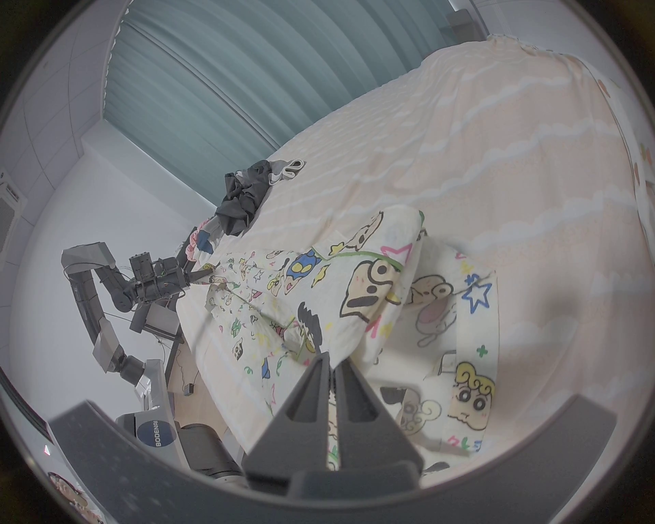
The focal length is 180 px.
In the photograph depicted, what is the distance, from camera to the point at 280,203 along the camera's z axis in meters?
0.507

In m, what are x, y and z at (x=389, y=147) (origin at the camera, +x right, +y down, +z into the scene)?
(0.117, -0.215, 0.284)

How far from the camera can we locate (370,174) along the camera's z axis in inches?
10.95

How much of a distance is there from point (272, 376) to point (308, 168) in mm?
563

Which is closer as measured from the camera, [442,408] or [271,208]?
[442,408]

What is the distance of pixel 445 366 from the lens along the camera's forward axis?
0.341 ft

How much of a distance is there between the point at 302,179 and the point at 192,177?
242.1 cm

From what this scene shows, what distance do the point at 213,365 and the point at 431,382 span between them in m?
0.416

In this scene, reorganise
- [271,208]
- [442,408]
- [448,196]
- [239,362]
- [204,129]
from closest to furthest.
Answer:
[442,408], [448,196], [239,362], [271,208], [204,129]

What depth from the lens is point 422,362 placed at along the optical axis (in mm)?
116

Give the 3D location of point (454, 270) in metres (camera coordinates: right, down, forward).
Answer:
(0.103, 0.007, 0.123)

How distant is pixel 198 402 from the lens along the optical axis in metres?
1.043

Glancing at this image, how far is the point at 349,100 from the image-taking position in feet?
3.286

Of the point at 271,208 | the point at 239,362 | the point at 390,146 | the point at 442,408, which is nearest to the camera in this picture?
the point at 442,408

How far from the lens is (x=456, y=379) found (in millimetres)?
94

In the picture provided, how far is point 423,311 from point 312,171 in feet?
1.574

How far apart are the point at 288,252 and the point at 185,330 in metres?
0.668

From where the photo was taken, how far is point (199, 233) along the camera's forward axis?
30.23 inches

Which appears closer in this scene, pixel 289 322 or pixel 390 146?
pixel 289 322

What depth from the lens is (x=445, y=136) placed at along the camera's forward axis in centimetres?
17.1

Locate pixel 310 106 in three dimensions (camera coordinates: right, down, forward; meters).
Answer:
(-0.125, -1.208, 1.097)

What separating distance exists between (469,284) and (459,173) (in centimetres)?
12.1
